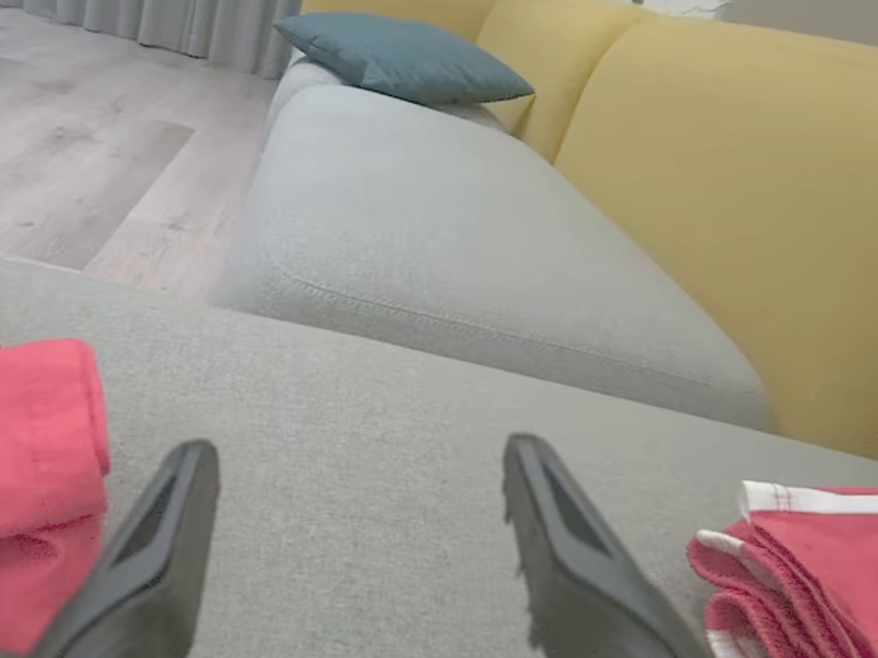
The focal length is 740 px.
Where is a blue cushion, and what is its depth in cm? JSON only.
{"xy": [401, 54], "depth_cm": 161.6}
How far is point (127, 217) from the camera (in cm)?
152.2
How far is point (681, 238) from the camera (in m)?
1.034
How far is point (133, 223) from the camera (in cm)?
150.3
